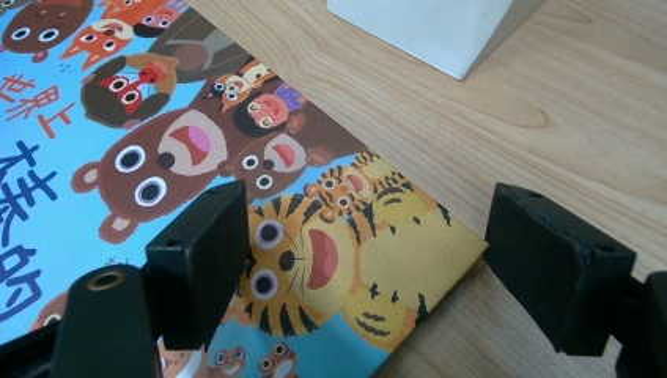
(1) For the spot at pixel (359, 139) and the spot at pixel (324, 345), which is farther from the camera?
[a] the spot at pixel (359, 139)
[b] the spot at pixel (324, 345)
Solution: a
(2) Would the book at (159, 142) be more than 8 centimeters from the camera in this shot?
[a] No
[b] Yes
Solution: b
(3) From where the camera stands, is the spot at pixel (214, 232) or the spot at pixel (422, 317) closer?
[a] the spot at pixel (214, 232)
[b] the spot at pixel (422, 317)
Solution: a
